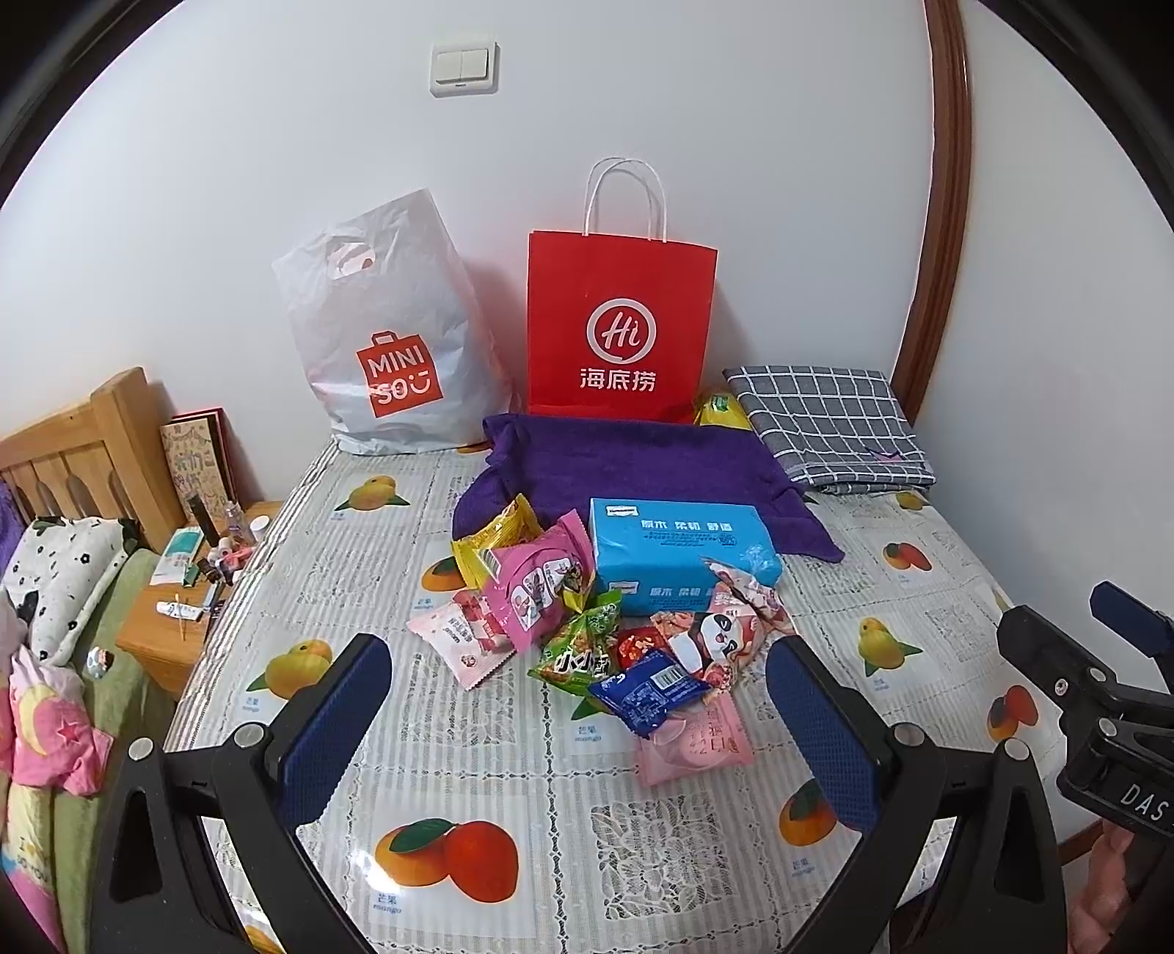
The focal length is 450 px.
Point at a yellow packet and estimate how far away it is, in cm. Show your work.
Position in the image: (515, 525)
Edge pixels: (459, 570), (535, 515)
Span in the image = sqrt((535 - 459)^2 + (570 - 515)^2) = 94 px
True span ≈ 8.1 cm
Distance = focal length * true span / span in the image = 450 * 8.1 / 94 = 38.8 cm
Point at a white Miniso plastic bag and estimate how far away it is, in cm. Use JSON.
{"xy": [393, 343], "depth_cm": 45.9}
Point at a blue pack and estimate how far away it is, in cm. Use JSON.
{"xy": [650, 544], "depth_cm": 34.4}
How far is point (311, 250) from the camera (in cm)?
37.3
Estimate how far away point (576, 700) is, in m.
0.29
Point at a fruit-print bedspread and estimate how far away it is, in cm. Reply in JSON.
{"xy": [527, 833], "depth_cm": 21.2}
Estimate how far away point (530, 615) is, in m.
0.29
